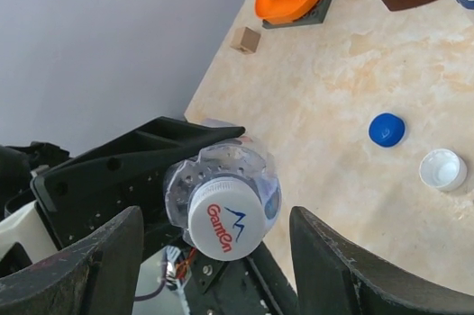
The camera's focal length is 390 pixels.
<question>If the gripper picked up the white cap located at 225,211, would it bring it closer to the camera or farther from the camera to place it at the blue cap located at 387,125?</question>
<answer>Farther</answer>
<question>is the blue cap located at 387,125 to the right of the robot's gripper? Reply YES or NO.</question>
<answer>YES</answer>
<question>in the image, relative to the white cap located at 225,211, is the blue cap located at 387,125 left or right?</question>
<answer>Right</answer>
